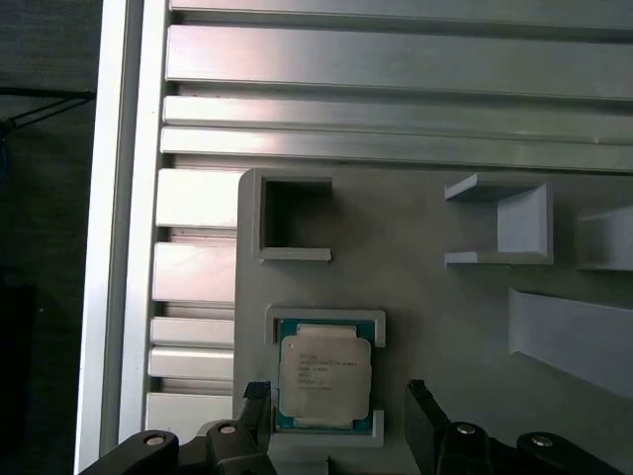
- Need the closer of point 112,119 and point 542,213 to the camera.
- point 542,213
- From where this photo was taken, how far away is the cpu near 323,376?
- 18.5 centimeters
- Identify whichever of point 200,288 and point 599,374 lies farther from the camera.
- point 200,288
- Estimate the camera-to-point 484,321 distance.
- 20.1 centimeters
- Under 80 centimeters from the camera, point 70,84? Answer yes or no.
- no
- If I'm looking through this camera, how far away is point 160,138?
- 21.4 centimeters
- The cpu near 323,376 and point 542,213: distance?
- 12.1 centimeters
